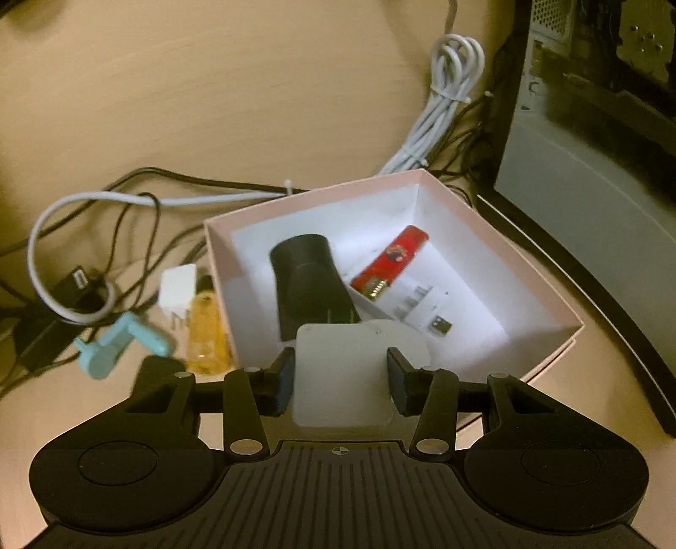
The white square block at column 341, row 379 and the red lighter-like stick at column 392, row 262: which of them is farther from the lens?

The red lighter-like stick

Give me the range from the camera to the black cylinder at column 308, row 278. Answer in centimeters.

21.6 cm

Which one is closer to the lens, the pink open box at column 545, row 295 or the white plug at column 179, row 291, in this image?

The pink open box

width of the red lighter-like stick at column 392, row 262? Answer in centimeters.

2.3 cm

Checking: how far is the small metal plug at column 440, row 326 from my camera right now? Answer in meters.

0.224 m

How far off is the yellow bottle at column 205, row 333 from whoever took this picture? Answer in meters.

0.204 m

